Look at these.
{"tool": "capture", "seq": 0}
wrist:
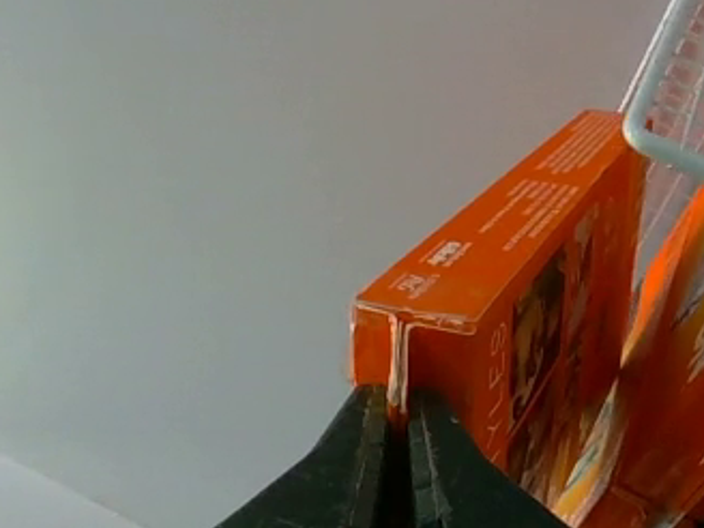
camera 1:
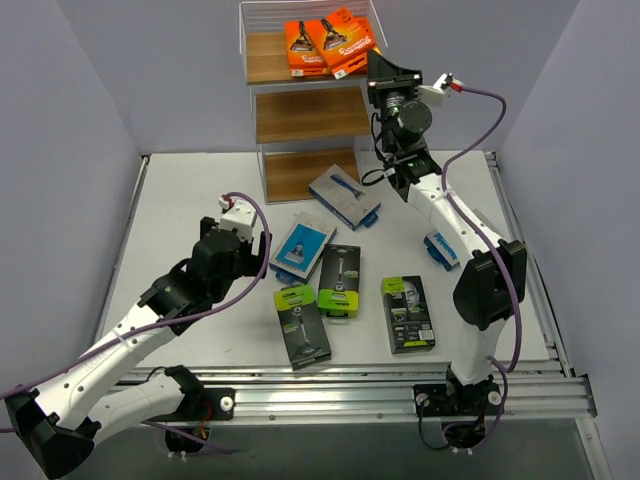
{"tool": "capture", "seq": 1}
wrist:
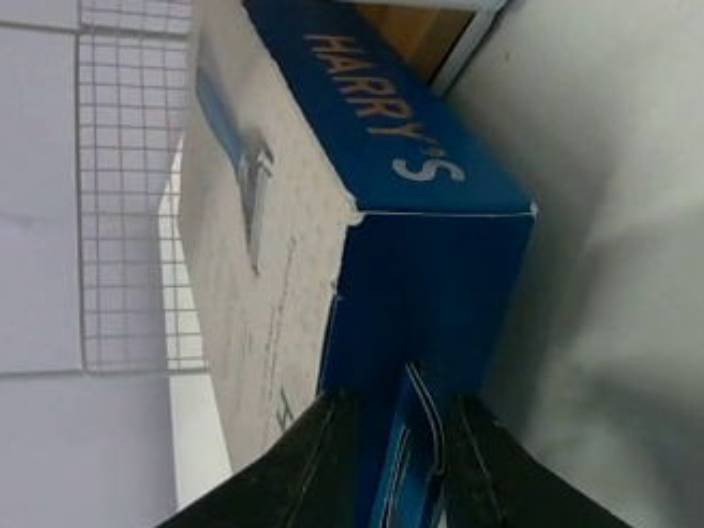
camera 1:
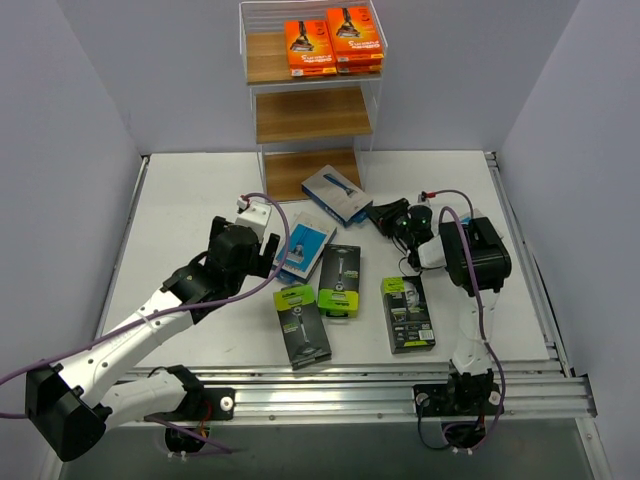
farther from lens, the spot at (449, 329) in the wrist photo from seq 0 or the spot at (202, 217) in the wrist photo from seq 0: the spot at (202, 217) in the wrist photo from seq 0
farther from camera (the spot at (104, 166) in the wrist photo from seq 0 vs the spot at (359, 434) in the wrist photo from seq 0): the spot at (104, 166) in the wrist photo from seq 0
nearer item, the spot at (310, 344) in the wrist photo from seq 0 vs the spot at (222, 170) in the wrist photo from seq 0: the spot at (222, 170) in the wrist photo from seq 0
